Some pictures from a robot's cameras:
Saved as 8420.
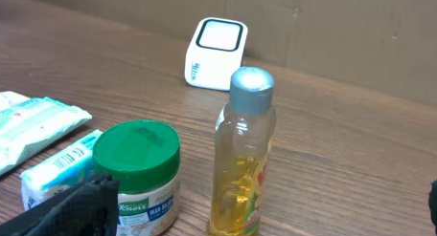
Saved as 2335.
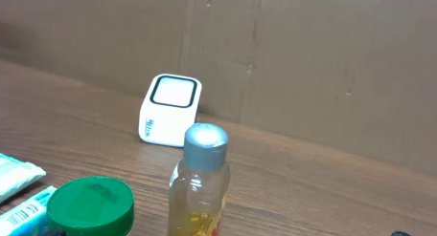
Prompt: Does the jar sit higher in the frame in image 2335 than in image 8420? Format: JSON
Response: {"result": "no"}

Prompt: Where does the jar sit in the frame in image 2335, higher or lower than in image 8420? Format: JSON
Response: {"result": "lower"}

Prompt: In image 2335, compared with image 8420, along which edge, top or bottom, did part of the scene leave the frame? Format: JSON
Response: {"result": "bottom"}

